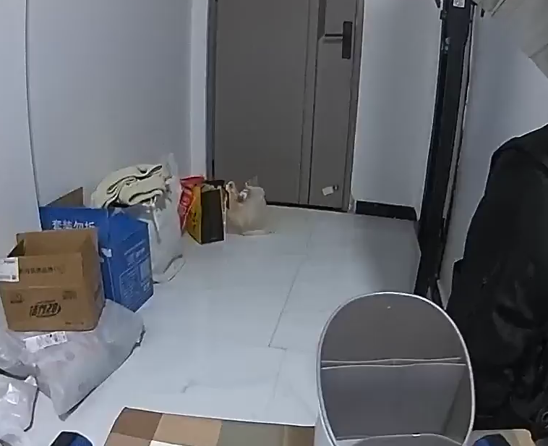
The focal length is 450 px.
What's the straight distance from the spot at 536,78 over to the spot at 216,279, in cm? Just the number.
130.0
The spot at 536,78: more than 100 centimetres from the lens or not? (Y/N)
N
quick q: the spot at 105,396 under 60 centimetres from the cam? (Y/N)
N
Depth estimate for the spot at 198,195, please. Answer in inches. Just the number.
77.3
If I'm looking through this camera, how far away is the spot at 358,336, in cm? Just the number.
31.1
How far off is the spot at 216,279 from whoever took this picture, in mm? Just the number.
1689
